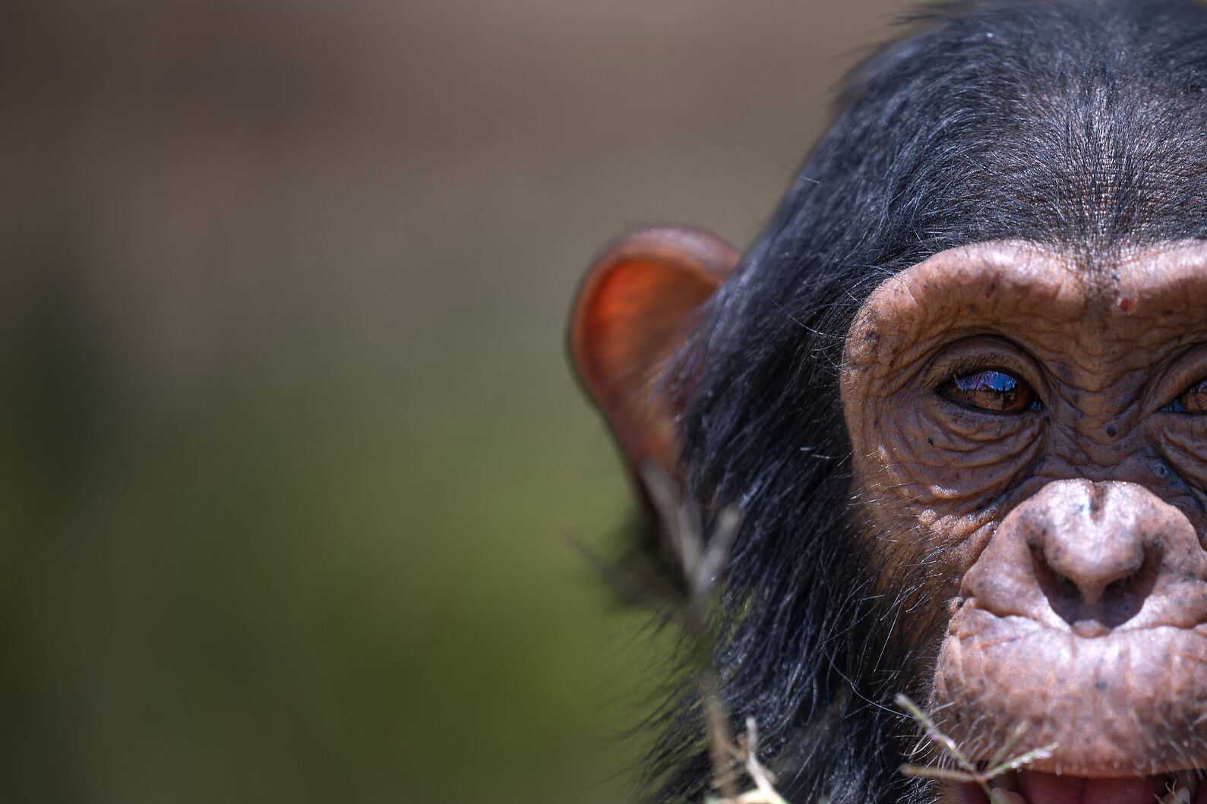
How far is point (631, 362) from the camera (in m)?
2.067
